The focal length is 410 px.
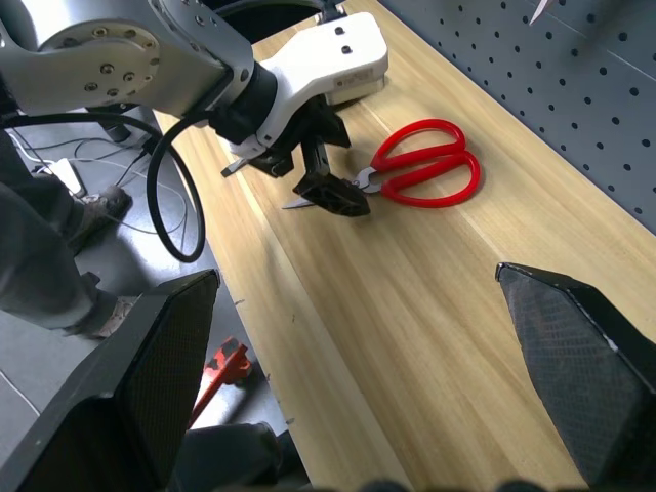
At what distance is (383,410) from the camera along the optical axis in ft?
0.854

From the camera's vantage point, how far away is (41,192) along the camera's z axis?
3.120 ft

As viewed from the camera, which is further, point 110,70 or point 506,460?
point 506,460

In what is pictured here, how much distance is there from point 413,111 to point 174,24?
247mm

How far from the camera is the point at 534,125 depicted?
341 mm

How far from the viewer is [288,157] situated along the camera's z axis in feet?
0.923

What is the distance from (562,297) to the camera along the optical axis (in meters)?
0.077

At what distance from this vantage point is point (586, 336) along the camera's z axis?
0.070 meters

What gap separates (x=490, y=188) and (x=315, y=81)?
17.4 cm

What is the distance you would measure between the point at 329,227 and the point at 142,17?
0.656 feet

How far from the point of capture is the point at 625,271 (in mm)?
276

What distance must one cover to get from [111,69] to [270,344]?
0.199m

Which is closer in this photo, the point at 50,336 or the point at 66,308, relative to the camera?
the point at 66,308

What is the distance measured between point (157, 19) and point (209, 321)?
154 mm

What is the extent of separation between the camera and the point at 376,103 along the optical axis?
1.300ft

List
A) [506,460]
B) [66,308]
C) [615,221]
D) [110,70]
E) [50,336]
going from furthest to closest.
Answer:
[50,336], [66,308], [615,221], [506,460], [110,70]

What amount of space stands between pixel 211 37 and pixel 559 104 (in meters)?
0.259

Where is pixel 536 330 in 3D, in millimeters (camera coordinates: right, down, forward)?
(46, 18, 87)

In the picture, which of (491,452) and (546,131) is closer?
(491,452)

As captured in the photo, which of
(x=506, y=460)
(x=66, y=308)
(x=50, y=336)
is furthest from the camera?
(x=50, y=336)

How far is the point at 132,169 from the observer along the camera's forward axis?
122.6 centimetres

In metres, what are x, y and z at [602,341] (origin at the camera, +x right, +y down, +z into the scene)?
(0.046, 0.016, 0.066)

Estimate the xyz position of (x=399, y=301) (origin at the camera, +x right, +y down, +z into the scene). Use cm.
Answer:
(5.5, 4.0, 29.3)
